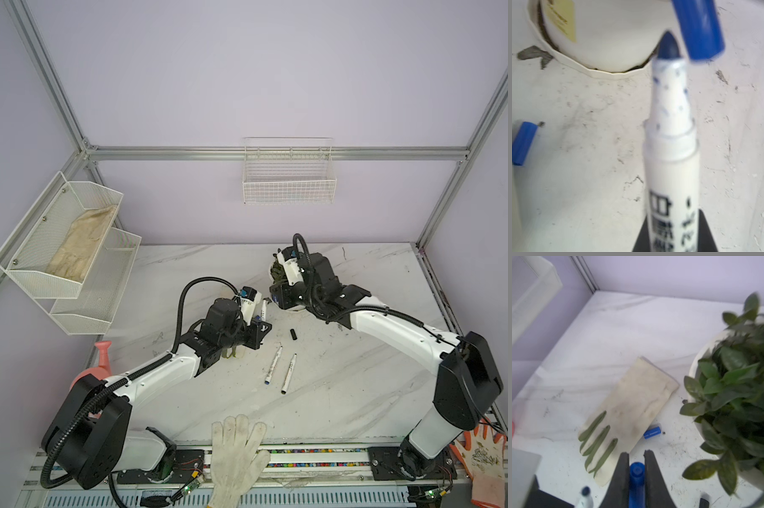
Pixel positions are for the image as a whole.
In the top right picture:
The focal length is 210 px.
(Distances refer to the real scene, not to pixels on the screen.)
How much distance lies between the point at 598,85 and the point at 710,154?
16.0cm

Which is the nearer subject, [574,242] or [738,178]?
[574,242]

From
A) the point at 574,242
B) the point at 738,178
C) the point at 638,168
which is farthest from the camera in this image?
the point at 738,178

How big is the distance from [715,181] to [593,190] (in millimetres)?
144

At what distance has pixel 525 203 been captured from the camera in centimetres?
20.2

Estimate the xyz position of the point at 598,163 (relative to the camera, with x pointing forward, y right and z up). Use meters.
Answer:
(0.227, -0.037, -0.034)

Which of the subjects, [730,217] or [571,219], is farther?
[730,217]

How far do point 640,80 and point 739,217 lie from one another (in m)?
0.202

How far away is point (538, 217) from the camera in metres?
0.202

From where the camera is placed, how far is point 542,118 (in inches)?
8.87

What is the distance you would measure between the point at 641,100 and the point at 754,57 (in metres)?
0.260

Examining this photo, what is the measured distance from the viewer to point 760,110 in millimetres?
322

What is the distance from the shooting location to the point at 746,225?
0.830 ft

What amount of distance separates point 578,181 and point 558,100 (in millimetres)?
81

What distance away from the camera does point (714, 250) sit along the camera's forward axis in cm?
6.1

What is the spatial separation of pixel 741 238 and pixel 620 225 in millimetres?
146

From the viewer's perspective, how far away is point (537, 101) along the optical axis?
0.751 ft

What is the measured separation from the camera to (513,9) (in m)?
0.250

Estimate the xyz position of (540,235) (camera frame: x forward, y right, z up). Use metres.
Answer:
(0.198, -0.076, -0.081)

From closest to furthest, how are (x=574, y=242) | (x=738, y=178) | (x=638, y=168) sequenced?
(x=574, y=242)
(x=638, y=168)
(x=738, y=178)

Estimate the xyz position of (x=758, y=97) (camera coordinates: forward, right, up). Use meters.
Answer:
(0.331, 0.209, 0.045)

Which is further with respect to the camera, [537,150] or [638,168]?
[638,168]

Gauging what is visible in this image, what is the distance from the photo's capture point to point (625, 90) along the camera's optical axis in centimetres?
26.1
